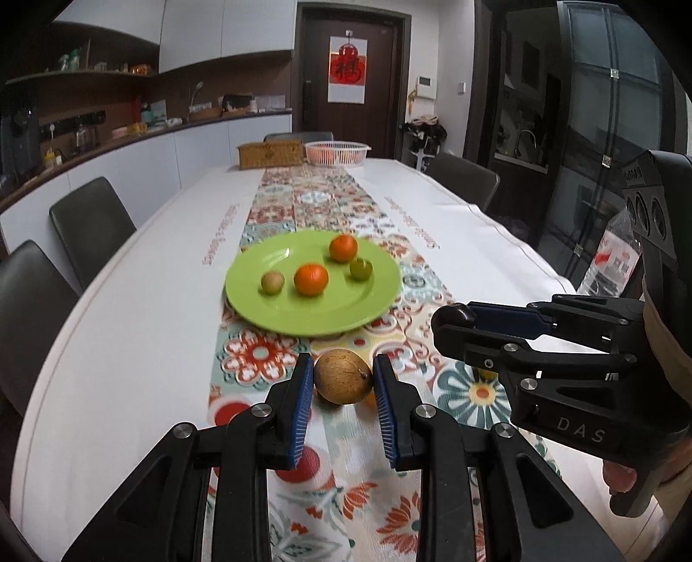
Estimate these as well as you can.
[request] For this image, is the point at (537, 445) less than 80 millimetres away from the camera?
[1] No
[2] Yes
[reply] [1]
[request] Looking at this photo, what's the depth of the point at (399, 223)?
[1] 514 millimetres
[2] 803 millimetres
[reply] [1]
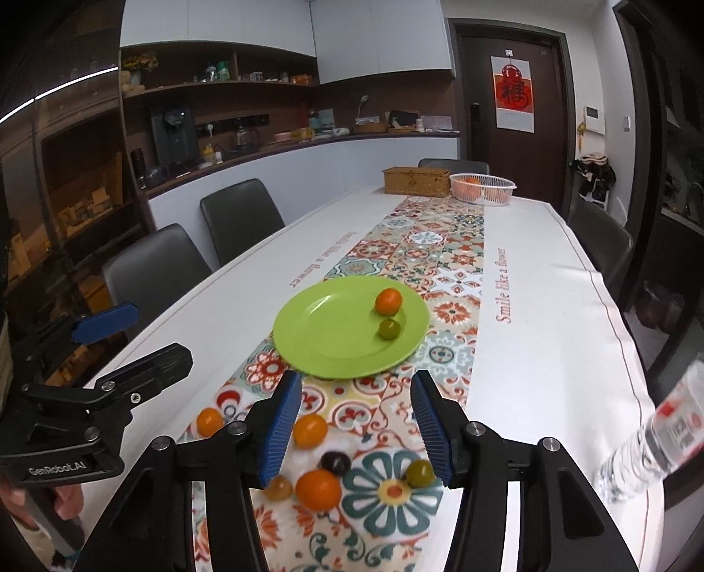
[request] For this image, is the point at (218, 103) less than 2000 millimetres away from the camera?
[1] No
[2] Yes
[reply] [2]
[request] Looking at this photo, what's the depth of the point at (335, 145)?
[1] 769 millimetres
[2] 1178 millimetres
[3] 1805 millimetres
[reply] [3]
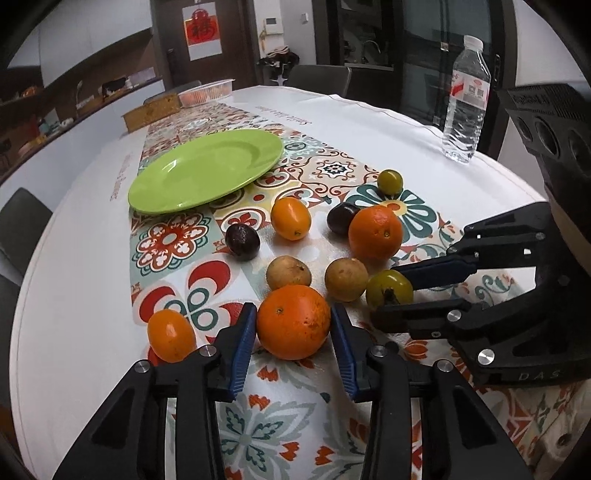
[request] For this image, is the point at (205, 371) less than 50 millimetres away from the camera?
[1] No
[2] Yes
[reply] [1]
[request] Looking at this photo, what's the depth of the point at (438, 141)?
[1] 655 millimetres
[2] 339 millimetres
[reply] [2]
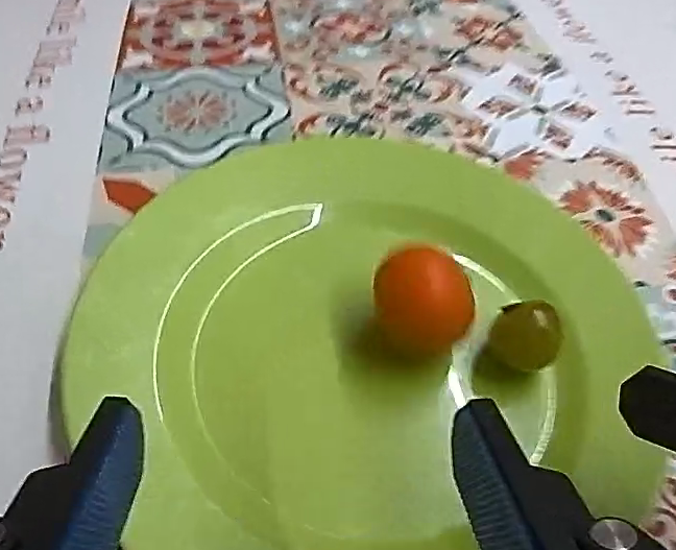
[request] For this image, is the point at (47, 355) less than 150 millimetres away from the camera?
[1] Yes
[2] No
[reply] [2]
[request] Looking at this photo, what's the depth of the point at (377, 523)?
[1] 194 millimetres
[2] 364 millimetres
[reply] [1]
